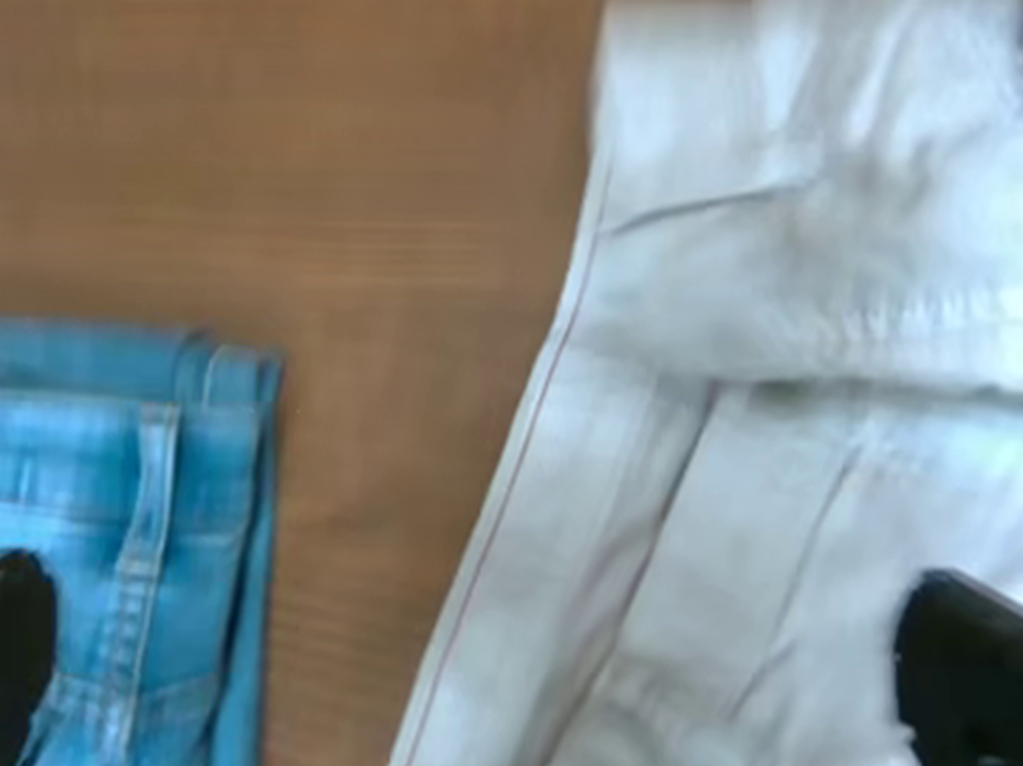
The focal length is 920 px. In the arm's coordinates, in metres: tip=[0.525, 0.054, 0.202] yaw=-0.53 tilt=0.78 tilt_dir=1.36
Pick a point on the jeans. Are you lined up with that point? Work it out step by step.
Jeans: at (63, 442)
Going straight down, the gripper lands at: (676, 561)
Gap right in the image ≈ -0.188 m
Gap up in the image ≈ 0.036 m
Image right, in the arm's axes = (cos(yaw), sin(yaw)) = (cos(-0.53), sin(-0.53)) = (0.863, -0.506)
Image up, in the arm's axes = (-sin(yaw), cos(yaw)) = (0.506, 0.863)
Move = gap right · image right + gap up · image up = -0.188 · (0.863, -0.506) + 0.036 · (0.506, 0.863) = (-0.144, 0.126) m
New position = tip + move = (0.525, 0.054) + (-0.144, 0.126) = (0.381, 0.180) m
Length of the move = √((-0.144)² + 0.126²) = 0.191 m
Lined up (within 0.02 m)? 0.191 ≥ 0.02, so no
